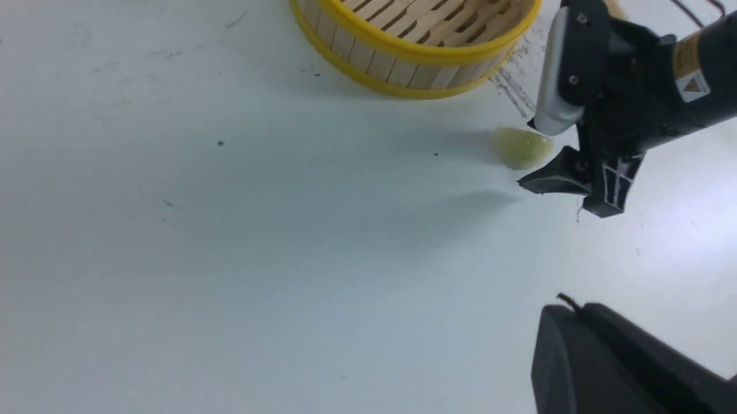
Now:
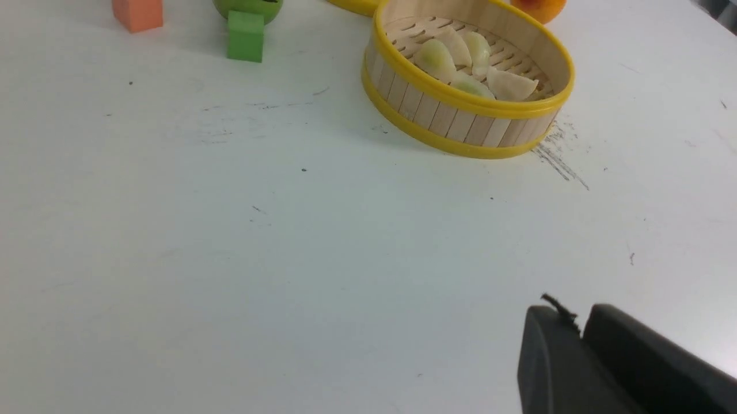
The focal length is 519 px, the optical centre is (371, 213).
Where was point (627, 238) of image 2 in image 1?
hidden
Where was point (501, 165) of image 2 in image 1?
[451, 106]
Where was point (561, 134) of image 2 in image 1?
[526, 48]
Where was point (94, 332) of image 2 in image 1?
[17, 378]
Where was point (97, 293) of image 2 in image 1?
[12, 334]
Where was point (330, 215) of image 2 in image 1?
[253, 204]
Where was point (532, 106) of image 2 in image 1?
[485, 49]
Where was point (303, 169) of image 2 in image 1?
[219, 142]
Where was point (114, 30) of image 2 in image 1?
out of view
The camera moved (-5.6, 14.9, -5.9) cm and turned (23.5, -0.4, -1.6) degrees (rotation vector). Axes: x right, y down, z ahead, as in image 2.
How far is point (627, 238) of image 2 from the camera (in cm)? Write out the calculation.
Same point in image 1: hidden, so can't triangulate
Depth by eye ≈ 50.0 cm
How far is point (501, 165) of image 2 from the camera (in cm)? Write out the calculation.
Same point in image 1: (451, 106)
Lens distortion: small
Corrected for the turn = (451, 106) rotated by (-23.5, 0.4, 1.6) degrees = (455, 324)
Shift in y = 324 − 165 = 159 px
Pixels from centre = 324 − 213 = 111 px
Depth = (focal length × move down − pixels from centre × move ahead) ÷ shift = (519 × 14.9 − 111 × (-5.9)) ÷ 159 = (7733.1 − (-654.9)) ÷ 159 = 8388 ÷ 159 = 52.8 cm
